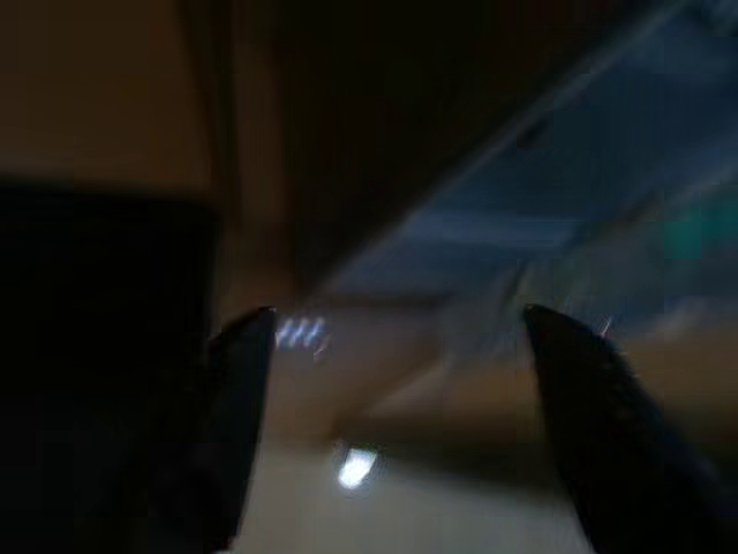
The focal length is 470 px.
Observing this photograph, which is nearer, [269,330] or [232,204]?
[269,330]

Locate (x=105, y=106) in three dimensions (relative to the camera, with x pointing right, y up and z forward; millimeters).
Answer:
(-468, 294, 827)

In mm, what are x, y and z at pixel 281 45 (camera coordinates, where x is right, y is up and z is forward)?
(-157, 399, 823)

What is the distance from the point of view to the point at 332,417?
1034mm

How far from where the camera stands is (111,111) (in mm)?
827

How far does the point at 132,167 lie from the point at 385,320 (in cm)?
54.6

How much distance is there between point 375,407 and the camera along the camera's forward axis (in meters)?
1.066

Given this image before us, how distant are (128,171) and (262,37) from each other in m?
0.343

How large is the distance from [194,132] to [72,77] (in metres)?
0.229

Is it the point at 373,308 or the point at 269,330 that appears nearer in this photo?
the point at 269,330

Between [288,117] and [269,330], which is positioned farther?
[288,117]

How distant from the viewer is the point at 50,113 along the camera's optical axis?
83.3 cm

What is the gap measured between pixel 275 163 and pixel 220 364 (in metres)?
0.875

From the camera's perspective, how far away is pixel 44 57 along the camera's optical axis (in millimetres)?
814

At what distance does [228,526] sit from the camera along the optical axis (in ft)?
0.253

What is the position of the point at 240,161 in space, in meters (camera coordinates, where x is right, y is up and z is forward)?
(-0.249, 0.215, 0.896)

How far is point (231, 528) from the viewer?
0.077 meters

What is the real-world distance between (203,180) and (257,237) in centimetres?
14.2

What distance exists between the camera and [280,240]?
924 millimetres

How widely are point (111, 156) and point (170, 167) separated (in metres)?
0.108

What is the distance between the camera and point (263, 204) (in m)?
0.931
